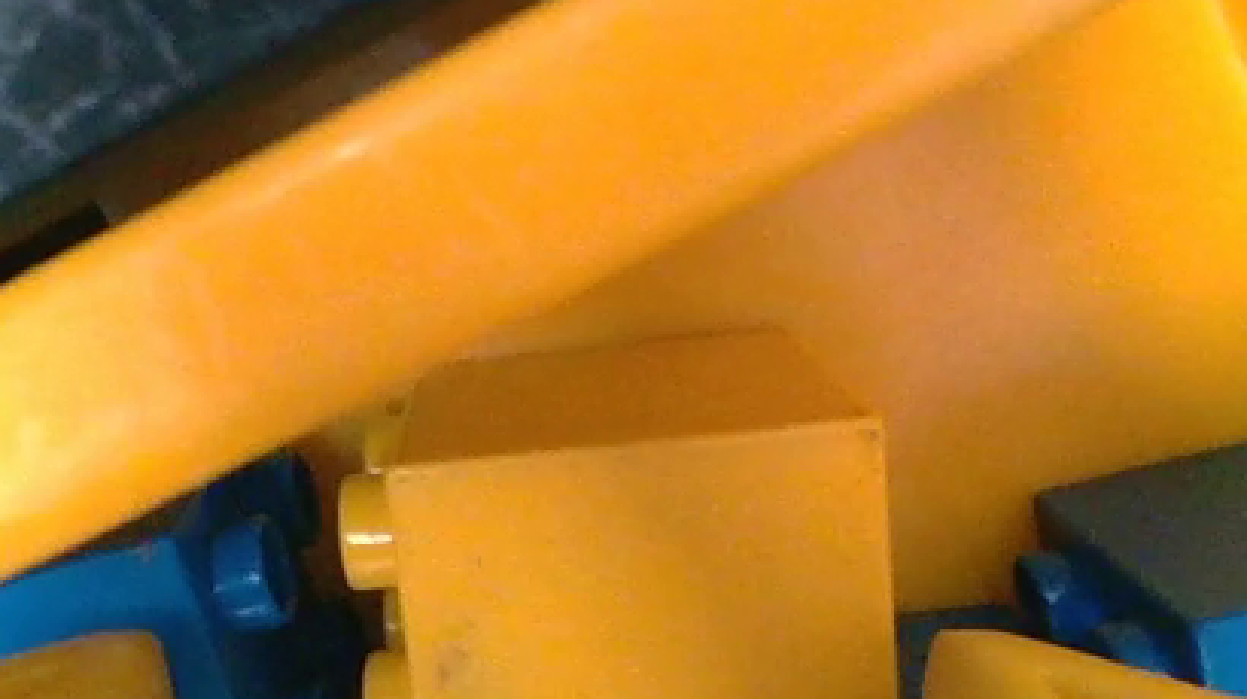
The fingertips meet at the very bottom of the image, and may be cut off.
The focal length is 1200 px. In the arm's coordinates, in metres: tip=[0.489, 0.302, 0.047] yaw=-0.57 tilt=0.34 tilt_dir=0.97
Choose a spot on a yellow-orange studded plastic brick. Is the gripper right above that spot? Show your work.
Yellow-orange studded plastic brick: pixel (625, 539)
Spot straight below the gripper: (549, 692)
Error right in the image ≈ 0.006 m
Error up in the image ≈ 0.015 m
Image right, in the arm's axes = (cos(yaw), sin(yaw)) = (cos(-0.57), sin(-0.57)) = (0.842, -0.540)
Image up, in the arm's axes = (-sin(yaw), cos(yaw)) = (0.540, 0.842)
Move = error right · image right + error up · image up = 0.006 · (0.842, -0.540) + 0.015 · (0.540, 0.842) = (0.013, 0.009) m
New position = tip + move = (0.489, 0.302) + (0.013, 0.009) = (0.502, 0.311) m
Length of the move = √(0.013² + 0.009²) = 0.016 m
Lined up (within 0.02 m)? 0.016 < 0.02, so yes
